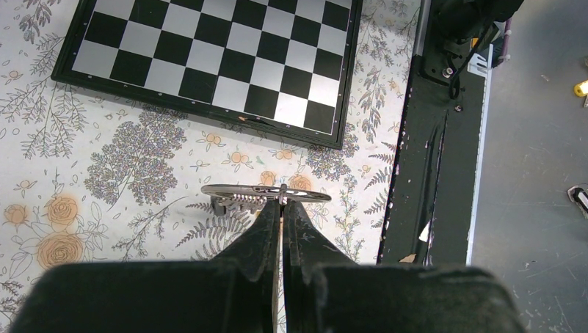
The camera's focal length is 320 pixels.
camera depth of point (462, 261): 16.1 inches
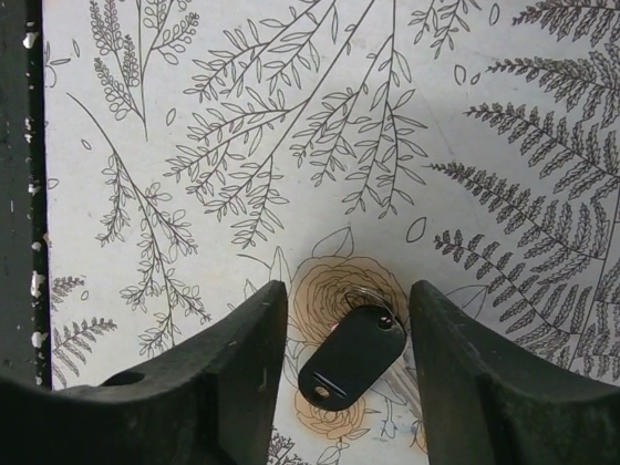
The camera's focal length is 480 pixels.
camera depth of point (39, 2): 6.0 inches
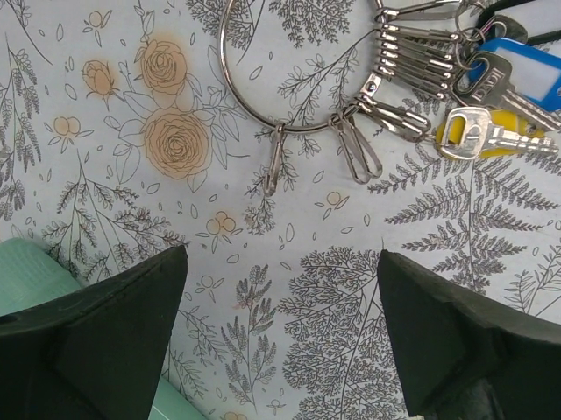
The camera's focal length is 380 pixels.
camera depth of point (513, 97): 6.7 inches
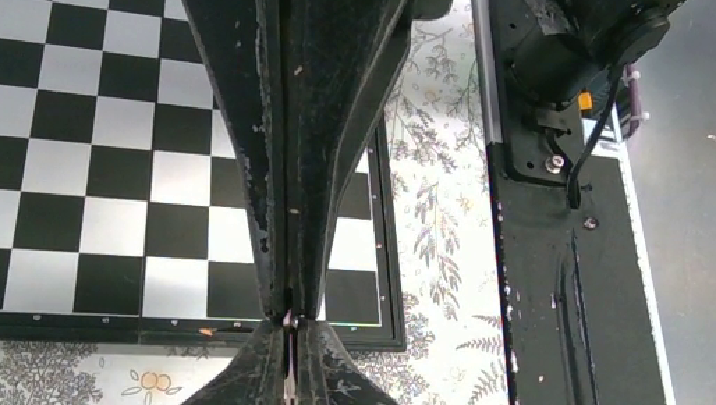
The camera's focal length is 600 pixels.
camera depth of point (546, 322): 16.9 inches
